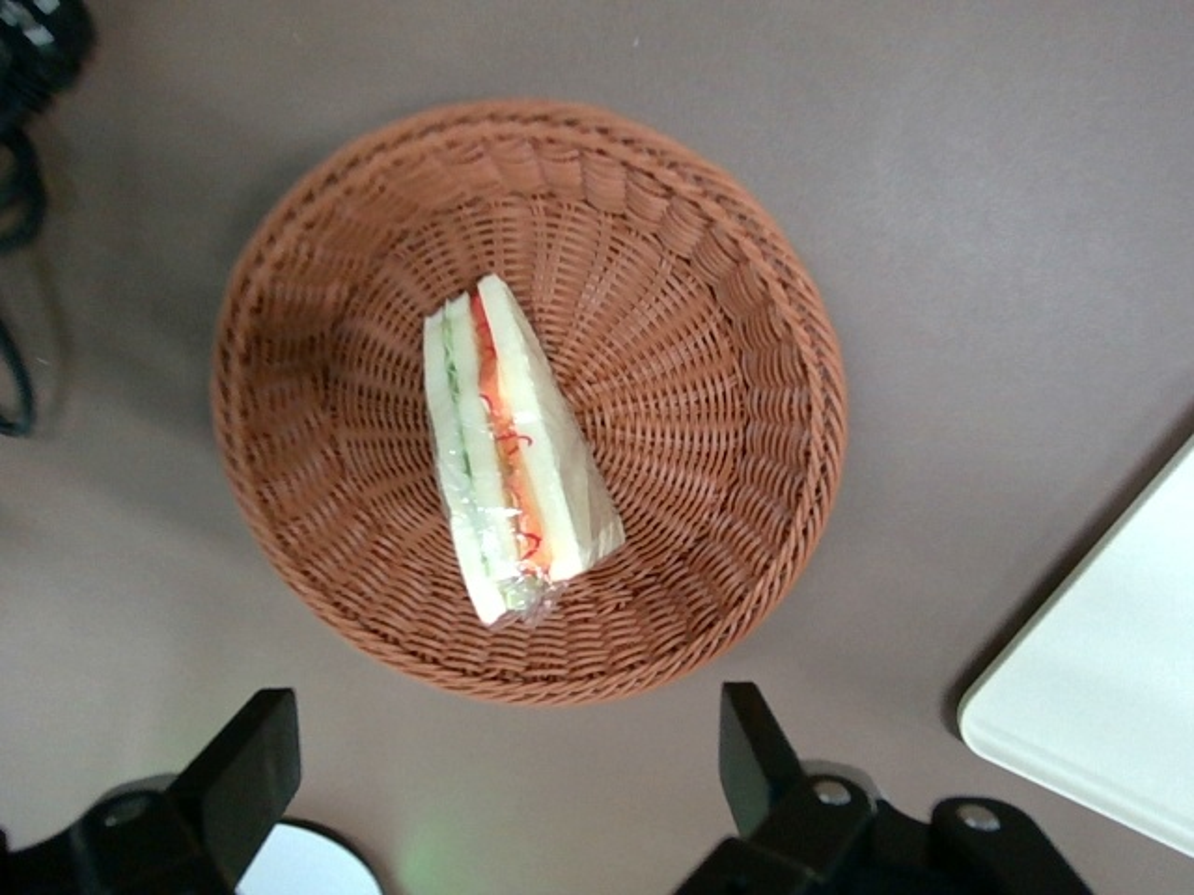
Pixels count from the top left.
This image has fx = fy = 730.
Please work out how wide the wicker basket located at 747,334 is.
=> 28.6 cm
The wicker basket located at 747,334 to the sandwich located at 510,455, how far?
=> 12.8 cm
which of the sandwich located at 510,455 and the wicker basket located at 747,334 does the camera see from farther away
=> the wicker basket
